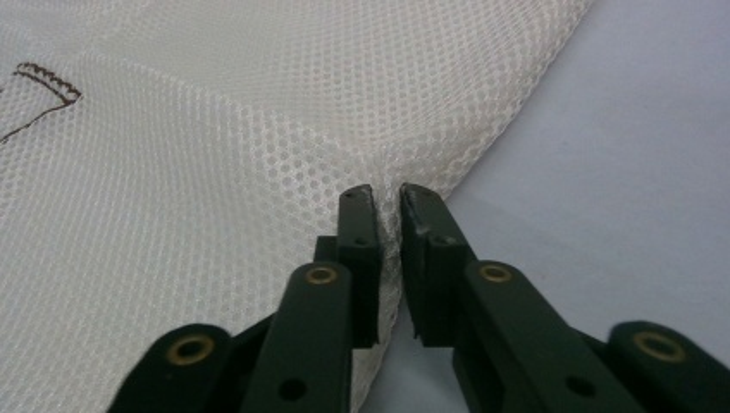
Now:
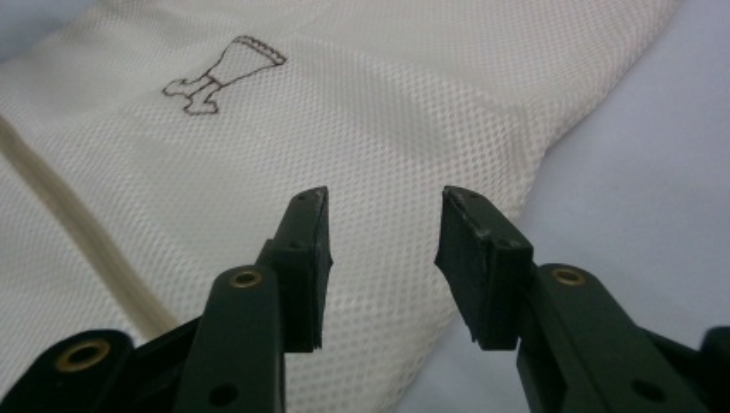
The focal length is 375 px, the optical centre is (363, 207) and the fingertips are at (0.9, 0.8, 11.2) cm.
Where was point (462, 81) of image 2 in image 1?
[302, 122]
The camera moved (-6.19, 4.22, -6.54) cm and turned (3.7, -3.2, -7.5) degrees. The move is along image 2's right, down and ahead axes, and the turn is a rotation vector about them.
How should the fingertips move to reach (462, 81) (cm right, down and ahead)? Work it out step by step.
Match in image 1: (302, 122)
Lens distortion: small
Corrected for the turn = (302, 122) rotated by (-3.7, 3.2, 7.5) degrees = (334, 142)
Shift in x = 334 - 462 = -128 px
Pixels from centre = 334 - 363 = -29 px
Depth = (focal length * move right - pixels from centre * move ahead) / shift = (375 * (-6.19) - (-29) * (-6.54)) / (-128) = (-2321.25 - 189.66) / (-128) = -2510.91 / (-128) = 19.6 cm
Right of the camera = (x - centre x) * depth / focal length = (462 - 363) * 19.6 / 375 = 5.2 cm
Down from the camera = (y - centre y) * depth / focal length = (81 - 207) * 19.6 / 375 = -6.6 cm
From the fingertips = (right, down, depth) - fingertips = (5.2, -6.6, 19.6) - (0.9, 0.8, 11.2) = (4.3, -7.4, 8.4) cm
If I closed now, would that point be between the fingertips? no
